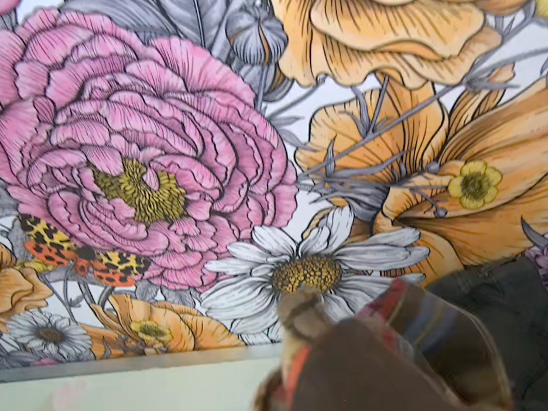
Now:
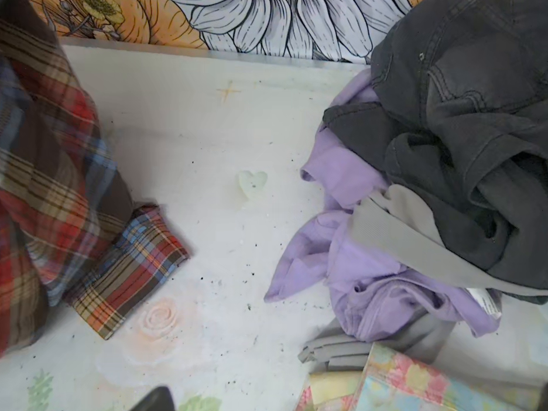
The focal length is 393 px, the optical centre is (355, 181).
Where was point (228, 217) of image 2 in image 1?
out of view
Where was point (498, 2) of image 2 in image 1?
[486, 286]
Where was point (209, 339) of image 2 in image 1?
out of view
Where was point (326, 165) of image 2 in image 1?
out of view
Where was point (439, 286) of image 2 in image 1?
out of view
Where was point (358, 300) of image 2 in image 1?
out of view
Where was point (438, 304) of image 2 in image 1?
out of view
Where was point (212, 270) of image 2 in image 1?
out of view
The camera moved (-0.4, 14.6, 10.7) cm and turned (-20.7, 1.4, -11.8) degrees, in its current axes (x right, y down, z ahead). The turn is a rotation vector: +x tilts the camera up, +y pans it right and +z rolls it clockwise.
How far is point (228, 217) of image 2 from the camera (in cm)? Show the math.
Match in image 1: out of view, so can't triangulate
Depth by eye: about 42.7 cm
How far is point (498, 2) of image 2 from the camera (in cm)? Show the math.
Match in image 1: (486, 286)
Lens distortion: small, but non-square pixels can throw off triangulation
Depth by eye: about 41.4 cm
